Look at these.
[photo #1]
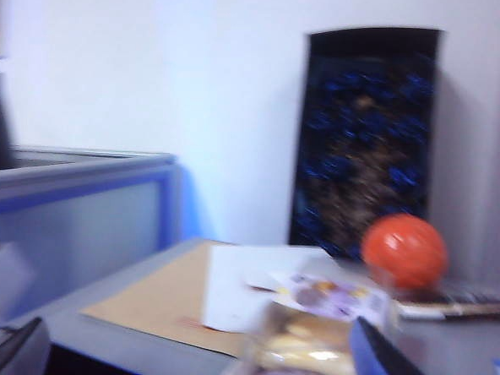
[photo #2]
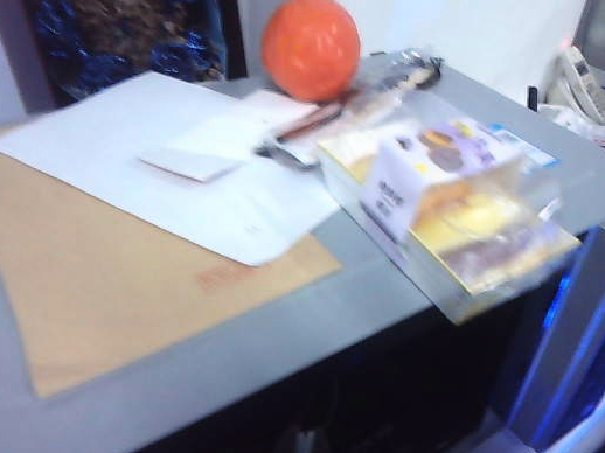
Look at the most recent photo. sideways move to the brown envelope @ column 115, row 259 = Left: 114 mm.
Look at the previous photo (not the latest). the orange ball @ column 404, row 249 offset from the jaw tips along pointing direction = 214 mm.
